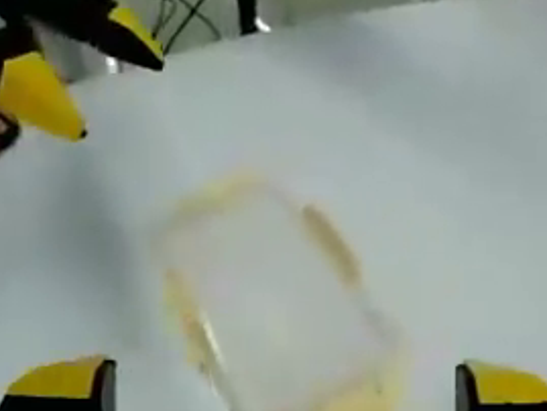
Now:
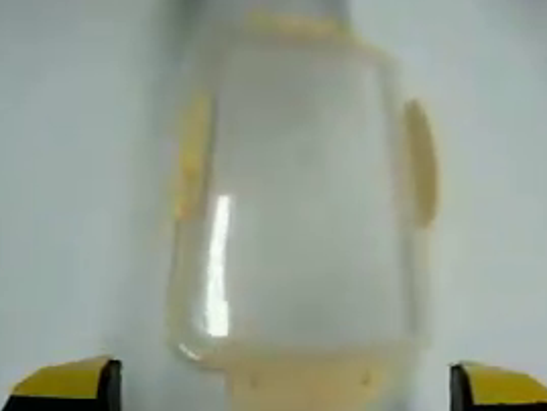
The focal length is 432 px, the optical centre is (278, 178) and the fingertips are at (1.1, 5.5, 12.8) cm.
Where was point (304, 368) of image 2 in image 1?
[335, 398]
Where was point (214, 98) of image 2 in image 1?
[174, 272]
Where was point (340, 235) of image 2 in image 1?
[307, 315]
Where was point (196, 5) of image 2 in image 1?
[120, 215]
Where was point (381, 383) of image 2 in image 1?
[390, 387]
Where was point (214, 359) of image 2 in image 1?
out of view
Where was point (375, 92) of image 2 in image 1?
[281, 212]
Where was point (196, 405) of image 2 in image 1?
out of view
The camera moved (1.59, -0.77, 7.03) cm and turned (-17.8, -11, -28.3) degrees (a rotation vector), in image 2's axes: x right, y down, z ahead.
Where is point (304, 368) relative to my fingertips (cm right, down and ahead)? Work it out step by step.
Same point in image 1: (335, 398)
Lens distortion: too large to triangulate
Estimated depth ≈ 15.8 cm
Right of the camera ≈ 1.1 cm
Down from the camera ≈ 7.5 cm
From the fingertips = (right, down, depth) - fingertips = (1.1, 7.5, 15.8) - (1.1, 5.5, 12.8) = (0.0, 2.0, 3.0) cm
Between the fingers? no
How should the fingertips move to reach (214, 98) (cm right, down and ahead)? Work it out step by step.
Same point in image 1: (174, 272)
Lens distortion: too large to triangulate
Estimated depth ≈ 21.3 cm
Right of the camera = (x - centre x) * depth / focal length = (214 - 278) * 21.3 / 432 = -3.2 cm
Down from the camera = (y - centre y) * depth / focal length = (98 - 178) * 21.3 / 432 = -3.9 cm
From the fingertips = (right, down, depth) - fingertips = (-3.2, -3.9, 21.3) - (1.1, 5.5, 12.8) = (-4.3, -9.4, 8.5) cm
Between the fingers? no
